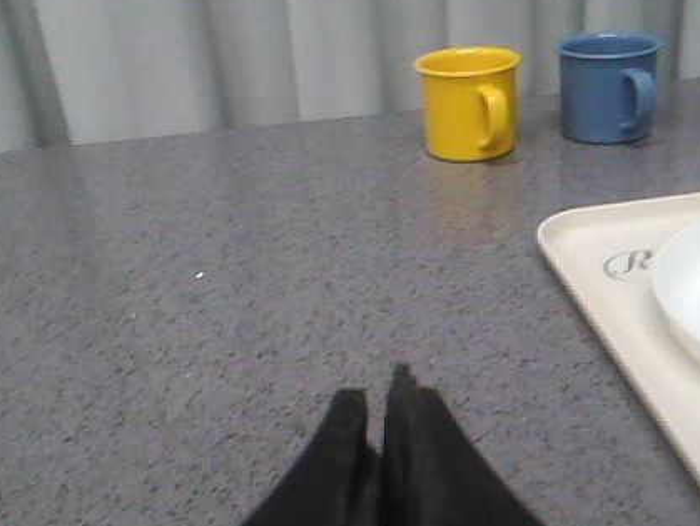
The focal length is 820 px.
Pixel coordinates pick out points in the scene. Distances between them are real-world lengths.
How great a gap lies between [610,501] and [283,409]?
0.14 meters

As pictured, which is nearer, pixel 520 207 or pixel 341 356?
pixel 341 356

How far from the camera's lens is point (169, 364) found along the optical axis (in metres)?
0.39

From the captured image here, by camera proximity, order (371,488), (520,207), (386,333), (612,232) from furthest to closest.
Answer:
(520,207) → (612,232) → (386,333) → (371,488)

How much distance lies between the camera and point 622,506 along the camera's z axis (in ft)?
0.91

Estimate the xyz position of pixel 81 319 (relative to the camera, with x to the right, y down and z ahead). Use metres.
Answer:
(-0.140, 0.030, 0.438)

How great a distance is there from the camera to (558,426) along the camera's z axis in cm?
31.8

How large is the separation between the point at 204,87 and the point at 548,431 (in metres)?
0.49

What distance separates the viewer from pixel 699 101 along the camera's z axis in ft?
2.21

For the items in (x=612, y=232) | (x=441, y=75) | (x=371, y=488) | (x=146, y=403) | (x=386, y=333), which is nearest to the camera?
(x=371, y=488)

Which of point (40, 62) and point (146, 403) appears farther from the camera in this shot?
point (40, 62)

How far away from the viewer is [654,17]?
0.72 m

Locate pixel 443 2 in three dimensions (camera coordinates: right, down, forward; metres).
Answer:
(0.081, -0.224, 0.703)

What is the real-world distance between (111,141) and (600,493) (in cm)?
56.3

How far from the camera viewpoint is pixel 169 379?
0.38m

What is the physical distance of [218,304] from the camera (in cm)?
43.7

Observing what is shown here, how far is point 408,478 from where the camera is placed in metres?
0.09

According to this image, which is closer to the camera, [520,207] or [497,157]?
[520,207]

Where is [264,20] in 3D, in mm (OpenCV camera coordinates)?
(-72, -205, 700)

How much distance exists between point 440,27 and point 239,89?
0.603 ft

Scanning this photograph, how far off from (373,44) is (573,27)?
182 mm

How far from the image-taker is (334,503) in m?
0.09

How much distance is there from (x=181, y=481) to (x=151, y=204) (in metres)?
0.30
